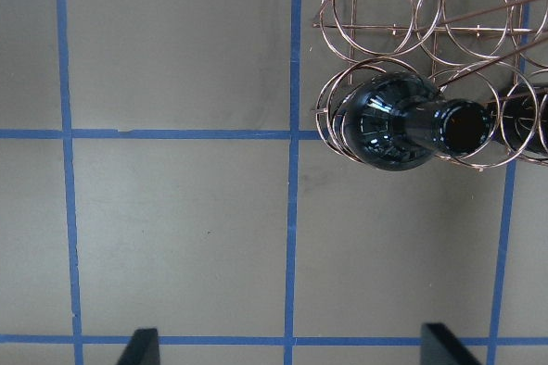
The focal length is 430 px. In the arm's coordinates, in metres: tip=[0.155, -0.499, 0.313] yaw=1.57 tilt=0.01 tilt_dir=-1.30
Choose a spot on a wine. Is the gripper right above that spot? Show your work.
Wine: pixel (394, 120)
Spot straight below the gripper: (269, 202)
Offset right in the picture ≈ 0.076 m
Offset up in the picture ≈ 0.082 m
Picture right, in the arm's axes = (cos(yaw), sin(yaw)) = (cos(1.57), sin(1.57)) = (0.001, 1.000)
Picture up, in the arm's axes = (-sin(yaw), cos(yaw)) = (-1.000, 0.001)
Move = offset right × picture right + offset up × picture up = 0.076 × (0.001, 1.000) + 0.082 × (-1.000, 0.001) = (-0.082, 0.076) m
Goal = tip + move = (0.155, -0.499) + (-0.082, 0.076) = (0.073, -0.423) m
Length of the move = √((-0.082)² + 0.076²) = 0.112 m
Lined up (within 0.02 m)? 0.112 ≥ 0.02, so no
